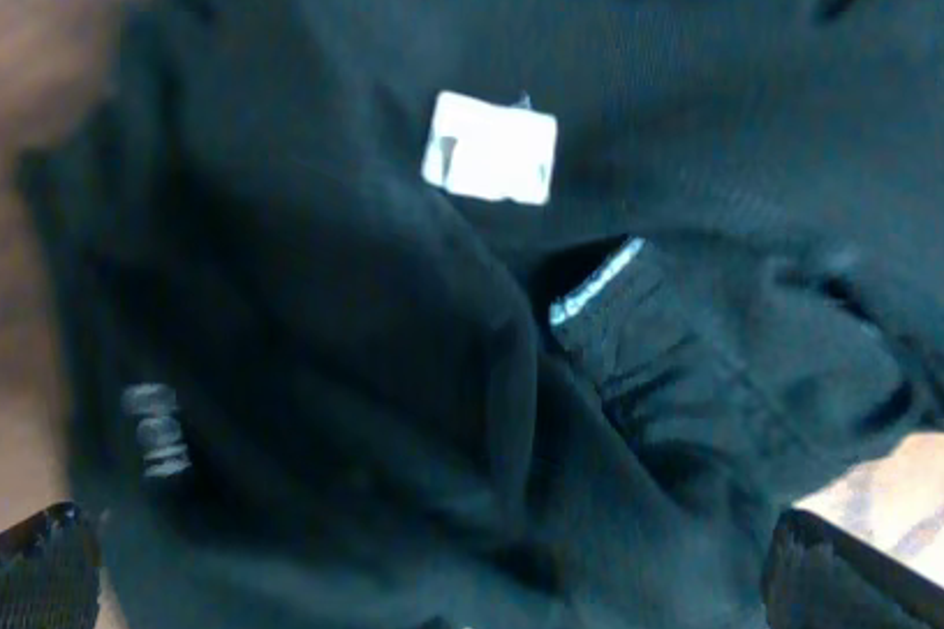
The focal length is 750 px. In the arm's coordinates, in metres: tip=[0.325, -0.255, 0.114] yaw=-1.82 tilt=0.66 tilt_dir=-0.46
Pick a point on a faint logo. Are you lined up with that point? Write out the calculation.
Faint logo: pixel (151, 426)
Going straight down, the gripper lands at: (371, 500)
Offset right in the image ~ -0.045 m
Offset up in the image ~ 0.014 m
Image right, in the arm's axes = (cos(yaw), sin(yaw)) = (cos(-1.82), sin(-1.82)) = (-0.247, -0.969)
Image up, in the arm's axes = (-sin(yaw), cos(yaw)) = (0.969, -0.247)
Move = offset right * image right + offset up * image up = -0.045 * (-0.247, -0.969) + 0.014 * (0.969, -0.247) = (0.025, 0.040) m
Goal = tip + move = (0.325, -0.255) + (0.025, 0.040) = (0.350, -0.215) m
Length of the move = sqrt(0.025**2 + 0.040**2) = 0.047 m
Lined up (within 0.02 m)? 0.047 >= 0.02, so no
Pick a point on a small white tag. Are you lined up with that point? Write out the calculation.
Small white tag: pixel (491, 146)
Going straight down, the gripper lands at: (371, 500)
Offset right in the image ~ 0.029 m
Offset up in the image ~ 0.082 m
Image right, in the arm's axes = (cos(yaw), sin(yaw)) = (cos(-1.82), sin(-1.82)) = (-0.247, -0.969)
Image up, in the arm's axes = (-sin(yaw), cos(yaw)) = (0.969, -0.247)
Move = offset right * image right + offset up * image up = 0.029 * (-0.247, -0.969) + 0.082 * (0.969, -0.247) = (0.072, -0.048) m
Goal = tip + move = (0.325, -0.255) + (0.072, -0.048) = (0.397, -0.303) m
Length of the move = sqrt(0.072**2 + (-0.048)**2) = 0.087 m
Lined up (within 0.02 m)? 0.087 >= 0.02, so no
